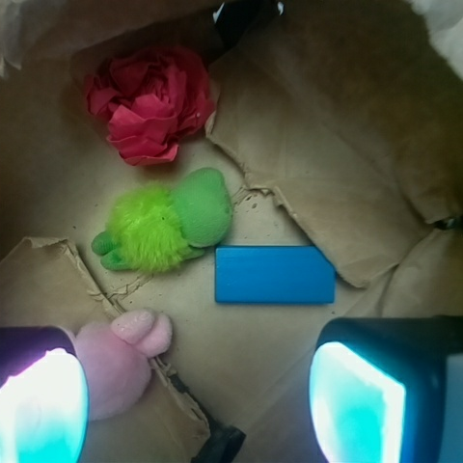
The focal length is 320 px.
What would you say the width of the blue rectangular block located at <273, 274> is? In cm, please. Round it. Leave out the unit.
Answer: 3
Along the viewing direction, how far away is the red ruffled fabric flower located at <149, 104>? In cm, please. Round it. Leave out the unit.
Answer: 13
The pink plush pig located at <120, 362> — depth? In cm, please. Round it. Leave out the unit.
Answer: 13
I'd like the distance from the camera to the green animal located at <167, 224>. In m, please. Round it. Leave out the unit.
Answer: 0.14
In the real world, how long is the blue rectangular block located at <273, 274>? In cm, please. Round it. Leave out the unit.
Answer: 6
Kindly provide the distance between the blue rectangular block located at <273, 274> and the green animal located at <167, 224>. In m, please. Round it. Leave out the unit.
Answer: 0.06
